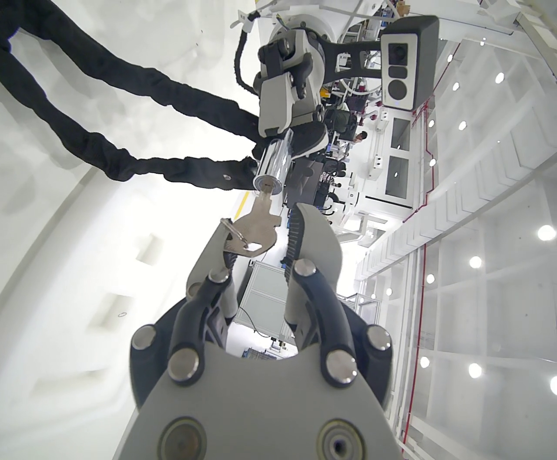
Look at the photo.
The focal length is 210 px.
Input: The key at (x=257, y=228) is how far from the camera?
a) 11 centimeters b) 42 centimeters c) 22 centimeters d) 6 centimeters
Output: a
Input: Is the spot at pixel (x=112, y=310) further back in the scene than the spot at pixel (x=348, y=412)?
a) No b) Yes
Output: b
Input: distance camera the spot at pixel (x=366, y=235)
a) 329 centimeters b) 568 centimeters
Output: b
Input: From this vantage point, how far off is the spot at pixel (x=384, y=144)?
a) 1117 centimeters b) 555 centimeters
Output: b
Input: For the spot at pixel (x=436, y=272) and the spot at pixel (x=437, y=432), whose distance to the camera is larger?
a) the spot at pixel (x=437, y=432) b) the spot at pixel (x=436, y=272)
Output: b
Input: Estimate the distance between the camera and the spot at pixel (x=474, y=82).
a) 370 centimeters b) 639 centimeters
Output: a
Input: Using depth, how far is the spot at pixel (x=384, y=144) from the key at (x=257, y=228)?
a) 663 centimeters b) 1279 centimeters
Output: a
